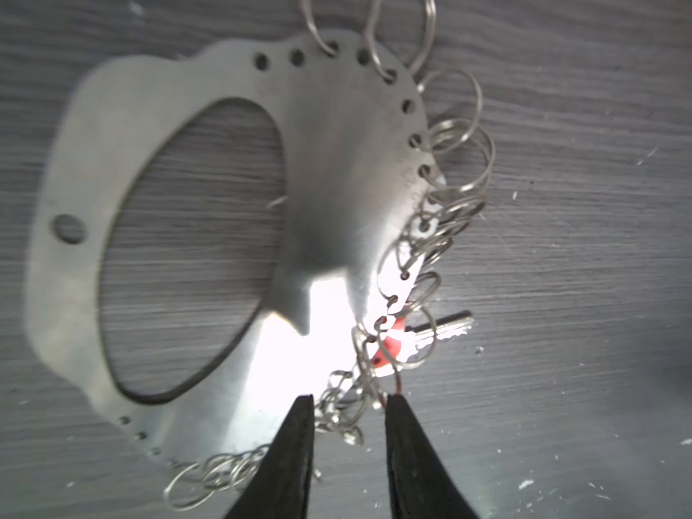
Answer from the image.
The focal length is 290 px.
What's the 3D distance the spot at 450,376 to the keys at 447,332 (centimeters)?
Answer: 2.7 centimeters
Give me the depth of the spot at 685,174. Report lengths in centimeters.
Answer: 12.3 centimeters
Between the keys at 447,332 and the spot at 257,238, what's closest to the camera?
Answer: The spot at 257,238
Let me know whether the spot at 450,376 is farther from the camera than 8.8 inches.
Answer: No
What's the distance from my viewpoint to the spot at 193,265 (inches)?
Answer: 3.9 inches
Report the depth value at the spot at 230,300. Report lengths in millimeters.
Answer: 108 millimeters
